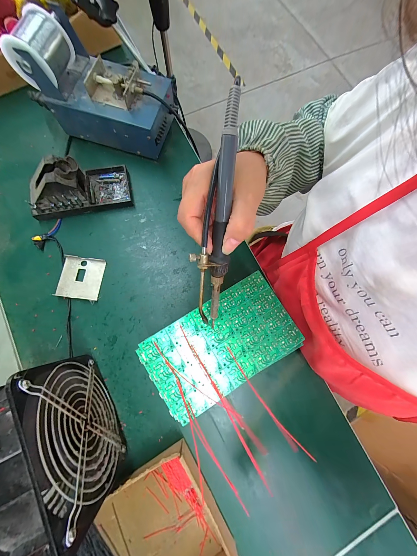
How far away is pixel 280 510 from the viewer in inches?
11.71

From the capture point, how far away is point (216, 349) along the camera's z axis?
25.6 centimetres

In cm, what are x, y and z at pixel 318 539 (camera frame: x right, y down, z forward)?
(15.3, 36.3, 29.4)

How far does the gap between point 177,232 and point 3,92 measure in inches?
19.23

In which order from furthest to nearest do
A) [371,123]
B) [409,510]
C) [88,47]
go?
[409,510]
[88,47]
[371,123]

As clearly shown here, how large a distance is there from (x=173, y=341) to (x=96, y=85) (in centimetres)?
43.5

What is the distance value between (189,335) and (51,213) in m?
0.321

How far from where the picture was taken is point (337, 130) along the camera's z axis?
245 millimetres

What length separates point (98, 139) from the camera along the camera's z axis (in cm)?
39.9

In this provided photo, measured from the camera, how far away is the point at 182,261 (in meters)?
0.366

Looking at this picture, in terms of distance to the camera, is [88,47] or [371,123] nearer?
[371,123]

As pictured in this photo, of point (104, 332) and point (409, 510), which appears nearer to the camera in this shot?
point (104, 332)

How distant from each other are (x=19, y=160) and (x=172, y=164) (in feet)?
0.938

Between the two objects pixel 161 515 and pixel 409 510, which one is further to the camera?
pixel 409 510

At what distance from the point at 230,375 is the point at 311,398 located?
0.559 ft

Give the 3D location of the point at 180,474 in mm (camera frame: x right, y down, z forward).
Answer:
(-38, 267, 287)

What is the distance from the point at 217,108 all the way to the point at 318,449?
1.972 meters

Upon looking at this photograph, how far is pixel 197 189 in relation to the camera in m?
0.179

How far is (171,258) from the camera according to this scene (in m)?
0.366

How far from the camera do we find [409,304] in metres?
0.180

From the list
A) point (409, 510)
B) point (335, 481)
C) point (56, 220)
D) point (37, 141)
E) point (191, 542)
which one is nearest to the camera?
point (191, 542)

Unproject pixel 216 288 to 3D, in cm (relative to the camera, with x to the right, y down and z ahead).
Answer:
(0.8, 1.1, 22.2)

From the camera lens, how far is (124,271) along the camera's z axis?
0.358 m
